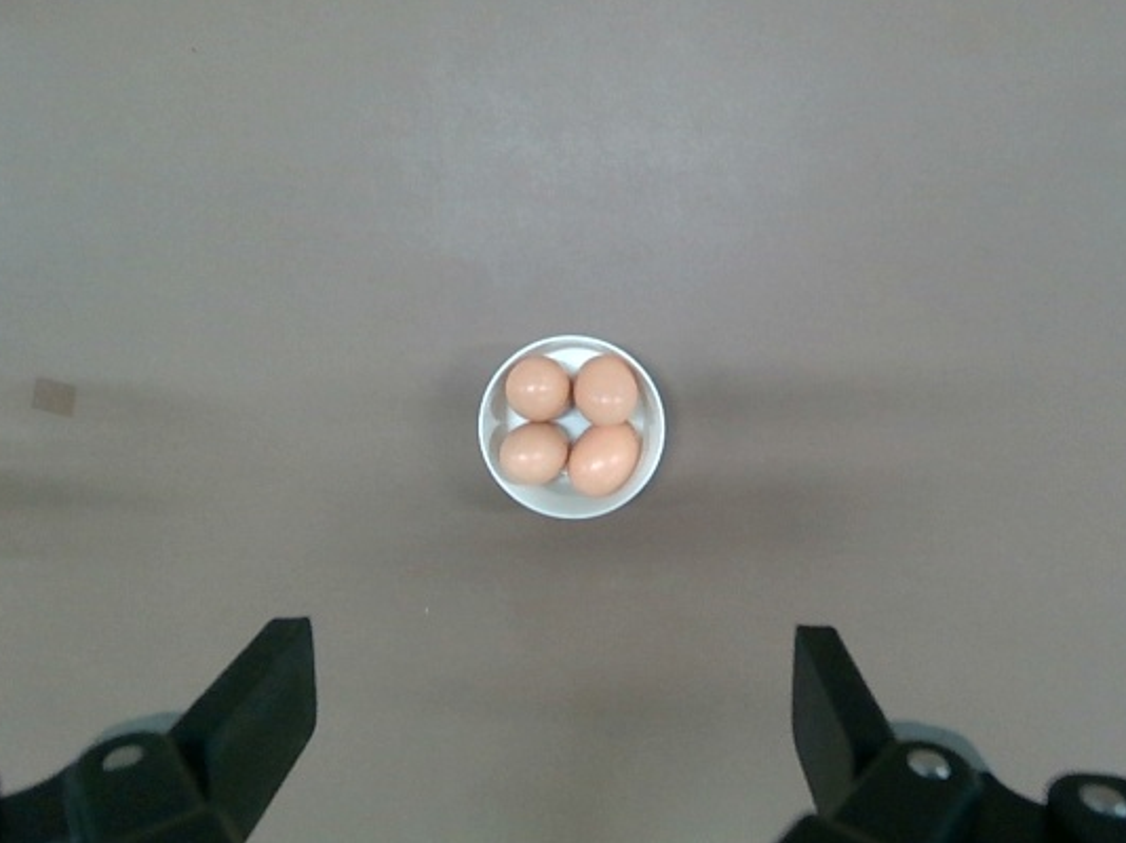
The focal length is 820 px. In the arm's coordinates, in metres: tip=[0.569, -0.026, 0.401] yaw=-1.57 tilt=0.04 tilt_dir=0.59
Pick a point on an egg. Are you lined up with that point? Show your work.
Egg: at (602, 462)
Spot straight below the gripper: (603, 391)
Gap right in the picture ≈ -0.002 m
Gap up in the picture ≈ -0.046 m
Picture right, in the arm's axes = (cos(yaw), sin(yaw)) = (cos(-1.57), sin(-1.57)) = (0.001, -1.000)
Picture up, in the arm's axes = (-sin(yaw), cos(yaw)) = (1.000, 0.001)
Move = gap right * picture right + gap up * picture up = -0.002 * (0.001, -1.000) + (-0.046) * (1.000, 0.001) = (-0.046, 0.002) m
New position = tip + move = (0.569, -0.026) + (-0.046, 0.002) = (0.523, -0.024) m
Distance to move = sqrt((-0.046)^2 + 0.002^2) = 0.046 m
Lined up (within 0.02 m)? 0.046 >= 0.02, so no
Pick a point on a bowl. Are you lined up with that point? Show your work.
Bowl: at (570, 350)
Spot straight below the gripper: (603, 391)
Gap right in the picture ≈ -0.023 m
Gap up in the picture ≈ 0.023 m
Picture right, in the arm's axes = (cos(yaw), sin(yaw)) = (cos(-1.57), sin(-1.57)) = (0.001, -1.000)
Picture up, in the arm's axes = (-sin(yaw), cos(yaw)) = (1.000, 0.001)
Move = gap right * picture right + gap up * picture up = -0.023 * (0.001, -1.000) + 0.023 * (1.000, 0.001) = (0.023, 0.023) m
New position = tip + move = (0.569, -0.026) + (0.023, 0.023) = (0.592, -0.003) m
Distance to move = sqrt(0.023^2 + 0.023^2) = 0.033 m
Lined up (within 0.02 m)? 0.033 >= 0.02, so no
